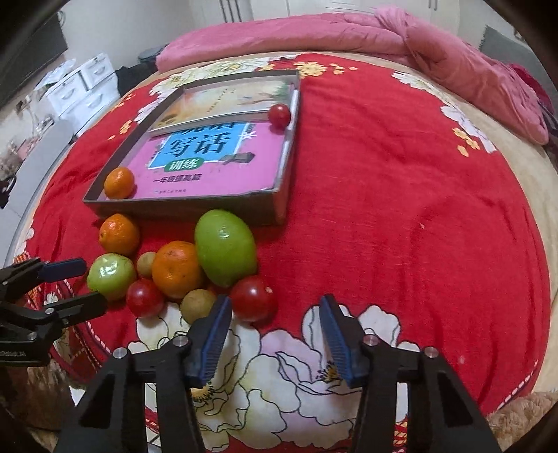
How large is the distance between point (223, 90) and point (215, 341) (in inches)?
14.82

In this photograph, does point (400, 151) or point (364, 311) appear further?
point (400, 151)

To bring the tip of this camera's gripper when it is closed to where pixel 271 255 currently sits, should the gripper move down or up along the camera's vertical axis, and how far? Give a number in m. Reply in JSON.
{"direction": "up", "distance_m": 0.028}

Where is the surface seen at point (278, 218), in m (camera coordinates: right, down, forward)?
(0.001, -0.018, 0.153)

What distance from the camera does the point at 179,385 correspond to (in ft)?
0.175

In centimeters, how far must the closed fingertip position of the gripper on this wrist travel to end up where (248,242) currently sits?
4.2

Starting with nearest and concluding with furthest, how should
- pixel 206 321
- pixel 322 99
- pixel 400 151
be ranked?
pixel 206 321 → pixel 400 151 → pixel 322 99

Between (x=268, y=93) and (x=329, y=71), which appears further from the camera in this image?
(x=329, y=71)

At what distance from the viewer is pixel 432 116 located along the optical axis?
0.673ft

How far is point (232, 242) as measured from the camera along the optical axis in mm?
128

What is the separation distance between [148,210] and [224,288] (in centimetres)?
9.8

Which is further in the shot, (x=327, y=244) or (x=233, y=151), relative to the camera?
(x=233, y=151)

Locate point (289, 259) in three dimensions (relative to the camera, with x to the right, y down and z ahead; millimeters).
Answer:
(9, 11, 143)

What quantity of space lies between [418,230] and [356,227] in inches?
2.07

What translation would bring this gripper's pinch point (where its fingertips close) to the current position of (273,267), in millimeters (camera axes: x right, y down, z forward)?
(-3, -21, 14)

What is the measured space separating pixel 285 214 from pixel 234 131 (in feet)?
0.469

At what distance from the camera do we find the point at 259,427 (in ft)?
0.322

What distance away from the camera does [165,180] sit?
197 mm

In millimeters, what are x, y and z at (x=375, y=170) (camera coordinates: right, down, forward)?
(92, -68, 176)

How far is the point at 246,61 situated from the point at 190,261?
518 mm

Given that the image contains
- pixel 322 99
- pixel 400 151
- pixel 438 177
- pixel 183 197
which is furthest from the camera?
pixel 322 99

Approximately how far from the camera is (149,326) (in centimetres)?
13.6

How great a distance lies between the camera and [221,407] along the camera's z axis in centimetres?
10.7

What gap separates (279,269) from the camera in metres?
0.141

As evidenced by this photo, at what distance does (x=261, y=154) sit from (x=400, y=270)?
162mm

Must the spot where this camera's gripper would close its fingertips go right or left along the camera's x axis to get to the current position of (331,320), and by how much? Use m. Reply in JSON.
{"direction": "right", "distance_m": 0.025}

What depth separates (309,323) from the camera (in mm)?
120
